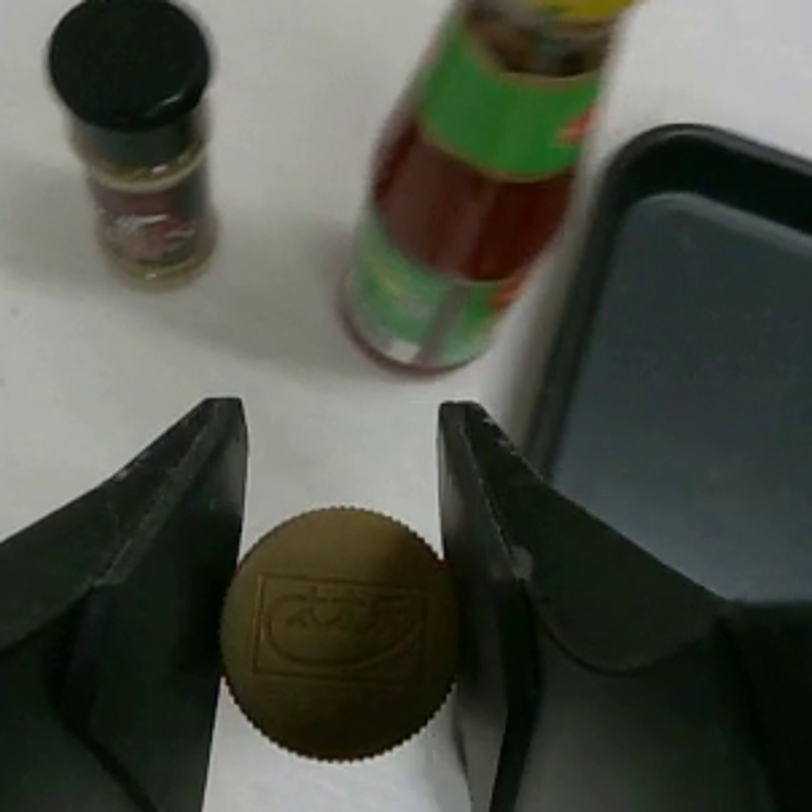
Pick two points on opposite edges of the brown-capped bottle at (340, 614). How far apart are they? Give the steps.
Real size ≈ 2.6 cm
Endpoints: (340, 506), (340, 762)
Size in the image = 762 − 506 = 256 px
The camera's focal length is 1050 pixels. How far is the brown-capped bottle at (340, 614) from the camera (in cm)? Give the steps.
Depth = focal length × real size / size in the image = 1050 × 2.6 / 256 = 10.7 cm
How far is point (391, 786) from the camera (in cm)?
29.8
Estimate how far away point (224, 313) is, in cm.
34.5
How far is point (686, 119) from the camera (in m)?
0.40
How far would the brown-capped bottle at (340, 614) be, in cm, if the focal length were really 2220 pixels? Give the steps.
Depth = focal length × real size / size in the image = 2220 × 2.6 / 256 = 22.5 cm
